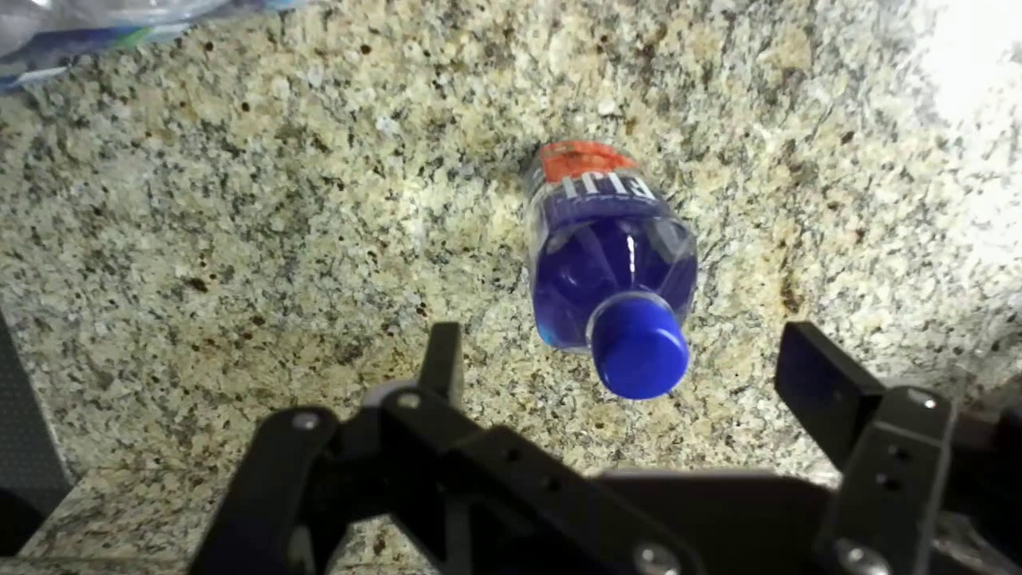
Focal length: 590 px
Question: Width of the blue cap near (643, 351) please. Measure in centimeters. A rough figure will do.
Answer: 3 centimeters

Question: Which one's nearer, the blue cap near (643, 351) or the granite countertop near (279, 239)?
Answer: the blue cap

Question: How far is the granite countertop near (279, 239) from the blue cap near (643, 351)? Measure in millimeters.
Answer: 257 millimeters

